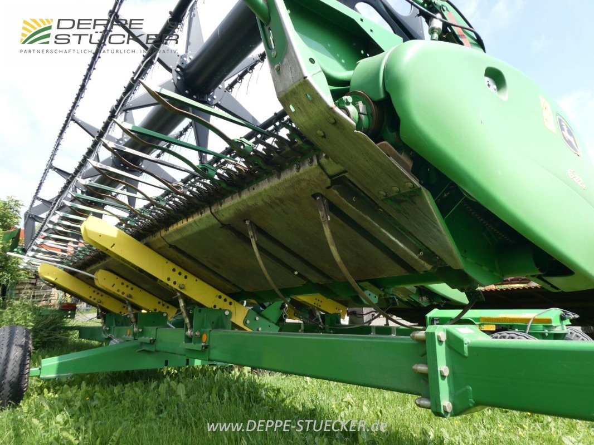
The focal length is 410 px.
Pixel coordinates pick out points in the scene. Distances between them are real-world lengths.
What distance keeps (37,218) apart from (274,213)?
5987mm

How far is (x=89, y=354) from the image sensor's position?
3.70 meters

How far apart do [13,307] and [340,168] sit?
816cm

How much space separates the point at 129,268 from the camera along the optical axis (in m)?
4.95

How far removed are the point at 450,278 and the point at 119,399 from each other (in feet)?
10.4

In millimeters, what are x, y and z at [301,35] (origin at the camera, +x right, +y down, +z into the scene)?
(18, -791, 1746)

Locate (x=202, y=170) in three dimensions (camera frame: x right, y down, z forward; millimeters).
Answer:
(-594, -328, 2605)

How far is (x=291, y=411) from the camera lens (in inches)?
128

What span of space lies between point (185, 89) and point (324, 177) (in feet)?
7.46

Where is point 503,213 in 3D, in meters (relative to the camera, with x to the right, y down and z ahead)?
(0.78, -0.03, 1.57)

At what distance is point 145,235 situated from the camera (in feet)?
11.9

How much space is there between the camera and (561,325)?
3.79 meters

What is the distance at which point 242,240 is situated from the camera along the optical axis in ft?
9.23

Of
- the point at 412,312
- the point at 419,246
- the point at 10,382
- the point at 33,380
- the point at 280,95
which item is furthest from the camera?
the point at 412,312

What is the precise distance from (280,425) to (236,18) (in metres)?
2.96

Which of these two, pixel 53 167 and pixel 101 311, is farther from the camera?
pixel 101 311

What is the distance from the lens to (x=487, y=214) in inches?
76.4

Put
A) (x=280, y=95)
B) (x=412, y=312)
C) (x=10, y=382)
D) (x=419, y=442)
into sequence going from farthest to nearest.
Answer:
(x=412, y=312) > (x=10, y=382) > (x=419, y=442) > (x=280, y=95)

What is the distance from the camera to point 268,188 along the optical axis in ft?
7.23

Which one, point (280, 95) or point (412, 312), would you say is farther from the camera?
point (412, 312)

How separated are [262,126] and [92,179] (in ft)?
13.1

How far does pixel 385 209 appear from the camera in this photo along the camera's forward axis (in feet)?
6.13

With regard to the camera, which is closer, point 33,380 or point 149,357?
point 149,357
